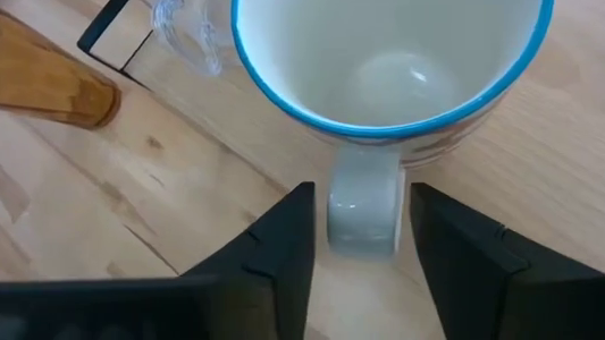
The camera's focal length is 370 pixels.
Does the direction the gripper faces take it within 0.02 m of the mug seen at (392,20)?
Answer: No
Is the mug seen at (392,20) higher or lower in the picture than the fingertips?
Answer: Higher
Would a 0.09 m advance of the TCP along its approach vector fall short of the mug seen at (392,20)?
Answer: No
